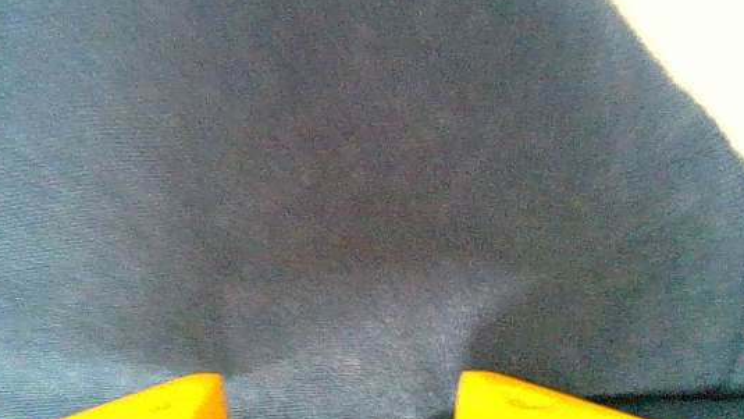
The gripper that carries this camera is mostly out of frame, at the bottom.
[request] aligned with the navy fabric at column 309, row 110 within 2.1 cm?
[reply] No
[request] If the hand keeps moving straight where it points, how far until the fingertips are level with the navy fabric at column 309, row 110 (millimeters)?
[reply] 10 mm
